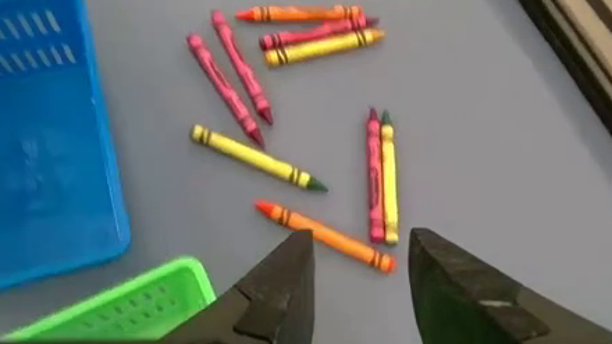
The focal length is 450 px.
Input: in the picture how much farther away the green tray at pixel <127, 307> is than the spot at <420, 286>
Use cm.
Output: About 11.7 centimeters.
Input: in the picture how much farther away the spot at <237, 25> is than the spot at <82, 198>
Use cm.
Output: About 5.9 centimeters.
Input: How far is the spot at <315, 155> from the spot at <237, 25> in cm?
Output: About 11.0 centimeters.
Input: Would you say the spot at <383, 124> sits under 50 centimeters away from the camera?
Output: Yes.
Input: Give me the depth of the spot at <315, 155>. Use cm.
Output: About 29.4 centimeters.
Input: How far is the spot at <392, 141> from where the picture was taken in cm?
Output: About 30.0 centimeters.
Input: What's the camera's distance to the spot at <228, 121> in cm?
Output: About 29.4 centimeters.
